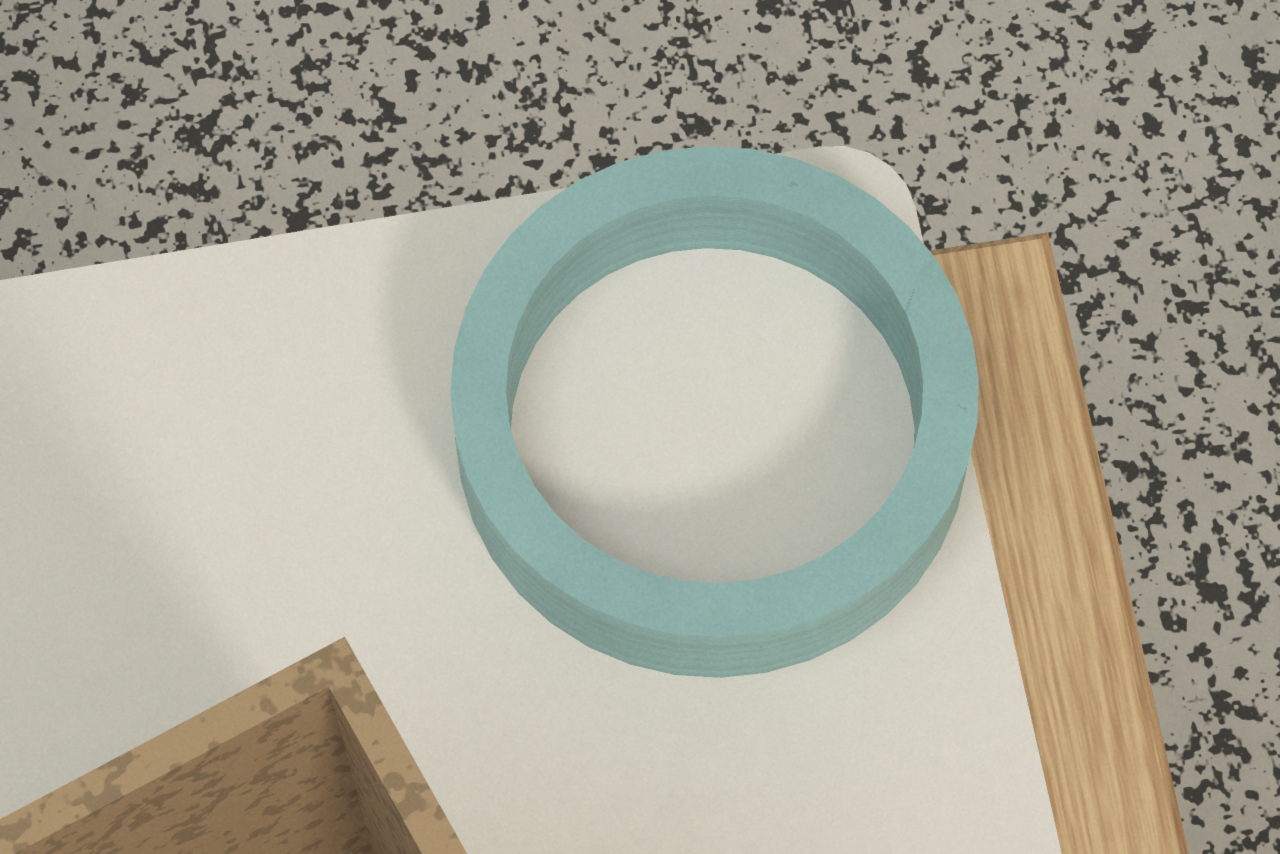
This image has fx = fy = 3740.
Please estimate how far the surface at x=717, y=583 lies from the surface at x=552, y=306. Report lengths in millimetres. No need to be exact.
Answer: 70 millimeters
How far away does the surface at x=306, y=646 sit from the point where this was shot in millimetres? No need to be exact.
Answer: 688 millimeters
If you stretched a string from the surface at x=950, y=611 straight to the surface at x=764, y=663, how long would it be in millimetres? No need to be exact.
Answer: 37 millimeters
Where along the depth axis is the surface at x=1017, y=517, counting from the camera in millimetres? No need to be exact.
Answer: 698 millimeters
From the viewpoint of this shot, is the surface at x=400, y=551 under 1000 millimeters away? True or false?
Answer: true
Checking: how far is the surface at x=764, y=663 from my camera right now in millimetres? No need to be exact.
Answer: 681 millimeters
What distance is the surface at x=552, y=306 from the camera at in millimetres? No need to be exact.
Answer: 706 millimeters
